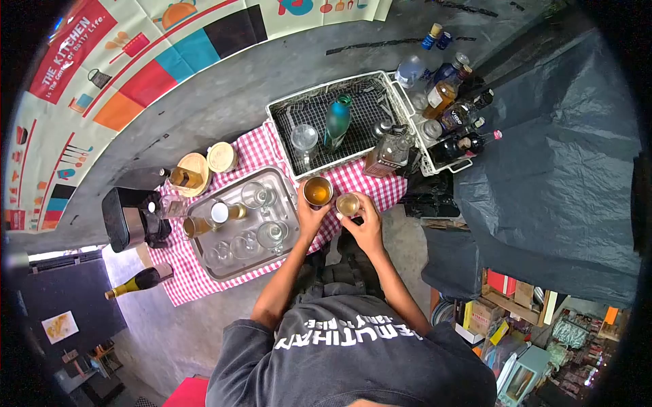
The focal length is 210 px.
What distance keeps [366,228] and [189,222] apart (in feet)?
1.579

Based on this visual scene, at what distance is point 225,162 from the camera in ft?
2.004

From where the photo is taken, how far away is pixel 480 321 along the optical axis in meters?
0.801

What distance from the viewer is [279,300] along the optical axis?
421mm

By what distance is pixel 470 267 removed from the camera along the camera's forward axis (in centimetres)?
92.1

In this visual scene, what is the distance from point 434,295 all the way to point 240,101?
1714mm

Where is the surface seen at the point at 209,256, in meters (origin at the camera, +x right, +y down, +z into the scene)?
(-0.413, 0.182, 0.635)

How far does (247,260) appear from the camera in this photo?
0.661 meters

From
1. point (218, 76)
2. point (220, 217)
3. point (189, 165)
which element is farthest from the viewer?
point (189, 165)

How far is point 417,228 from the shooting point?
1451 mm

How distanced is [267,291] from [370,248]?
24.4 centimetres

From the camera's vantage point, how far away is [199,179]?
0.605m

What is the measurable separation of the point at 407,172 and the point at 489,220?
428 millimetres

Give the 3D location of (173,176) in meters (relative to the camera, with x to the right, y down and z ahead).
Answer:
(-0.447, -0.080, 0.484)

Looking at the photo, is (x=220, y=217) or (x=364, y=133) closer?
(x=220, y=217)

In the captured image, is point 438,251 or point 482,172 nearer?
point 482,172

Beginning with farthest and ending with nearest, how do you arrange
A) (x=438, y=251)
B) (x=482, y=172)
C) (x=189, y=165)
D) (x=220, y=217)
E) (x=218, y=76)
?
(x=438, y=251) → (x=482, y=172) → (x=189, y=165) → (x=220, y=217) → (x=218, y=76)

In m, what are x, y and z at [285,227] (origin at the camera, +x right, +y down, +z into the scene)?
(-0.136, 0.078, 0.680)

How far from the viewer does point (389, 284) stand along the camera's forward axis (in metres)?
0.415

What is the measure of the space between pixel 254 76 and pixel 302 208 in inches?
14.65

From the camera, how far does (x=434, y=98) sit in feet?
1.828

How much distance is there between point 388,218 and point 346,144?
0.907 meters
